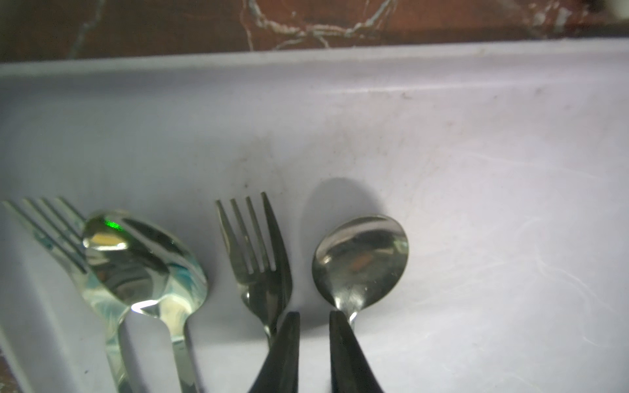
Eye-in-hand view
Can you tell me the distance from the gripper's fingers to the fork at (263,287), in centimetres?
2.6
How far sideways must you move the gripper to be aligned with the lilac tray at (442,136), in centimetres?
right 4.8
From the camera, how far is the lilac tray at (442,136), in centimetres?
8.3
How big a vertical shift, in the gripper's frame, aims the gripper at the lilac tray at (442,136), in centimetres?
up 6.9
